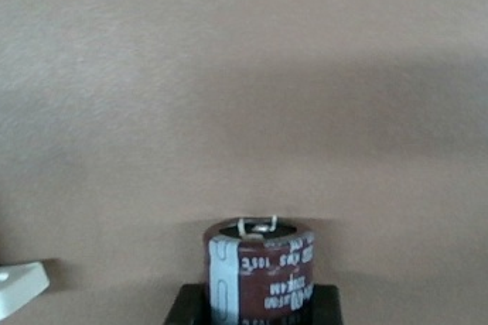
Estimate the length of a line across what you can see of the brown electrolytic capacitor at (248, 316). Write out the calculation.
Physical size ≈ 2.7 cm
Endpoints: (210, 316), (311, 316)
Size in the image = 311 - 210 = 101 px
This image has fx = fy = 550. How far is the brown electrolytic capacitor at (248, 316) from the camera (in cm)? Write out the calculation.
Depth = focal length · physical size / size in the image = 550 · 2.7 / 101 = 14.7 cm
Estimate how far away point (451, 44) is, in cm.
16.3
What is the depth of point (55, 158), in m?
0.164
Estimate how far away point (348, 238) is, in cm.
16.7
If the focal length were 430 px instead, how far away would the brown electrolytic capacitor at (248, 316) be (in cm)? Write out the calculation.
Depth = focal length · physical size / size in the image = 430 · 2.7 / 101 = 11.5 cm
